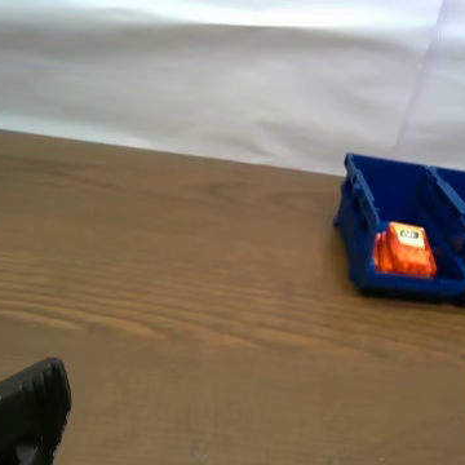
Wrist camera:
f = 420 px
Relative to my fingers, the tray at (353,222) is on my right.
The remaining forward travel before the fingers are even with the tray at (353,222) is 32.1 cm.
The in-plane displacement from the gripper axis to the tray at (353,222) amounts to 7.2 cm right and 10.7 cm down.
